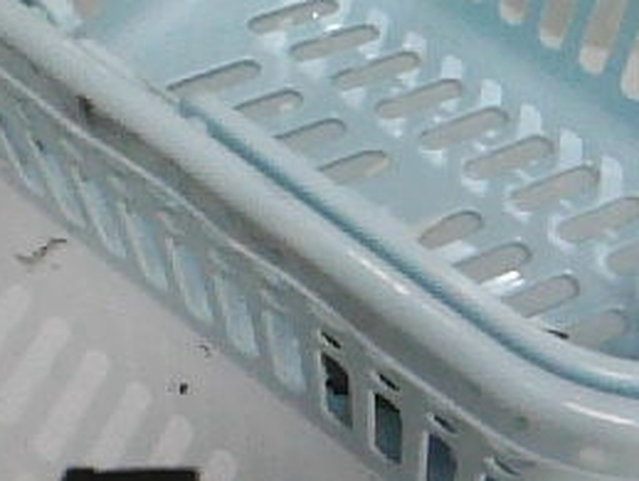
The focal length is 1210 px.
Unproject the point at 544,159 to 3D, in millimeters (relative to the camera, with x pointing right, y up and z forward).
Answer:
(86, 31, 459)

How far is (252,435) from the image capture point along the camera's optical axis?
40.8 cm

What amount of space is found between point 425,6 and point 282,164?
26.6 centimetres

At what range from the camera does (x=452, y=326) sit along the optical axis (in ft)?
0.73

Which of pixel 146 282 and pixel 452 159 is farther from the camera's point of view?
pixel 452 159

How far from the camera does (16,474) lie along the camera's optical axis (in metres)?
0.40

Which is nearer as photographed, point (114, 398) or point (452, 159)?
point (114, 398)

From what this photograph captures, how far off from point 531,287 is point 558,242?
0.02m

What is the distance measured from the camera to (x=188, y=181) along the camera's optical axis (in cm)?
24.7

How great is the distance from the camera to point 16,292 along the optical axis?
436 millimetres

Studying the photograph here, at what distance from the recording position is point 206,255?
34.3cm

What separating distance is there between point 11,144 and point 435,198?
0.490ft

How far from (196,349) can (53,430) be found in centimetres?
5.3

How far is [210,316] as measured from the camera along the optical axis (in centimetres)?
39.7

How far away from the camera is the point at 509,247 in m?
0.44

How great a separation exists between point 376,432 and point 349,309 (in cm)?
14.5

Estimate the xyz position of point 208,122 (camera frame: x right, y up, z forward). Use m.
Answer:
(-0.022, 0.024, 0.249)

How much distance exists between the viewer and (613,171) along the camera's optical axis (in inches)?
17.99

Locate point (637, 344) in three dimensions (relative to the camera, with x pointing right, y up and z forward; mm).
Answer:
(111, -36, 417)

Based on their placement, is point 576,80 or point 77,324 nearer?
point 77,324

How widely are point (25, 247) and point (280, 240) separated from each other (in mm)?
228
